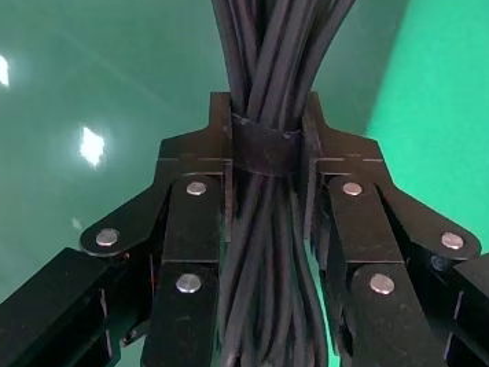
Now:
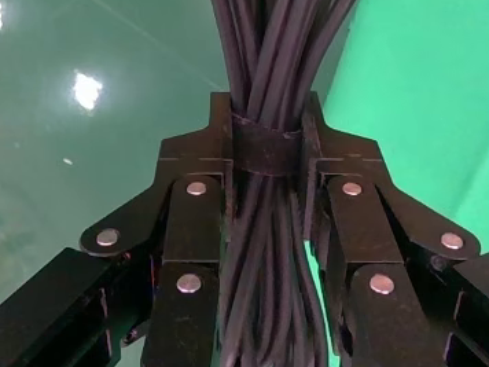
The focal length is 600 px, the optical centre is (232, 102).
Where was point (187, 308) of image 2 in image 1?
on the gripper
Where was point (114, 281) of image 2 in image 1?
on the gripper
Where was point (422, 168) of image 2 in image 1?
hidden
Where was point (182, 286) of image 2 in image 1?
on the gripper
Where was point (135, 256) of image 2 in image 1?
on the gripper
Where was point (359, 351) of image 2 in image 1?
on the gripper
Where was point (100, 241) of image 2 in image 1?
on the gripper
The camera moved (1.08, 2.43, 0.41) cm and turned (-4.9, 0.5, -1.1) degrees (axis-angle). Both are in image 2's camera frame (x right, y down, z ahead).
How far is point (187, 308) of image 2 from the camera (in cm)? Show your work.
Match in image 1: it moves with the camera, so can't triangulate
Estimated depth ≈ 8.8 cm
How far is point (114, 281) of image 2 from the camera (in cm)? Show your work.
Match in image 1: it moves with the camera, so can't triangulate
Estimated depth ≈ 10.1 cm
